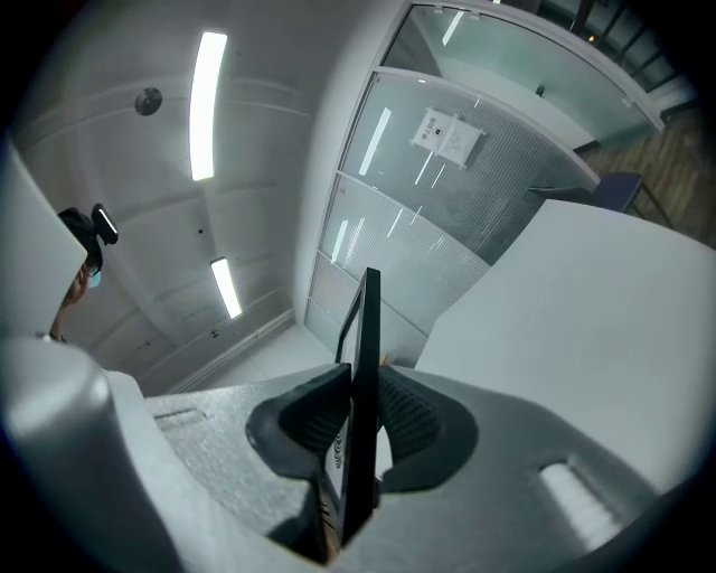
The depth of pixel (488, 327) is 32.4 centimetres.
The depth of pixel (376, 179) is 90.4 centimetres.
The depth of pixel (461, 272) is 88.3 centimetres.
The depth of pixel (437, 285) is 98.6 centimetres.
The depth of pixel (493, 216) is 68.7 centimetres.
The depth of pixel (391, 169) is 84.0 centimetres.
